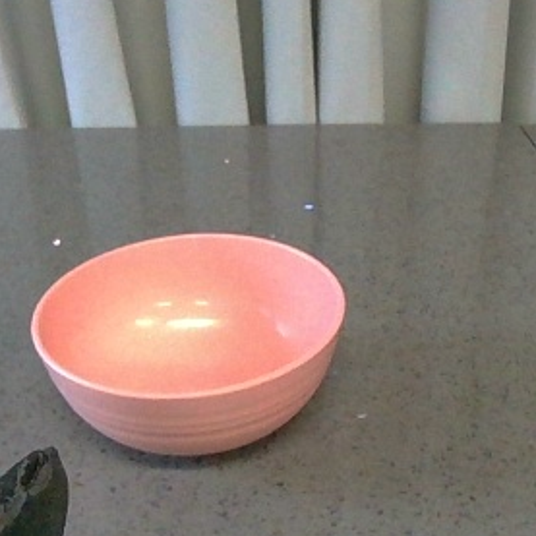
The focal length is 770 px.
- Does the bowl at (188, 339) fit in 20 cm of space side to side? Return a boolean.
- True
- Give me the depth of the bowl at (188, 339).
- 38.9 cm from the camera.
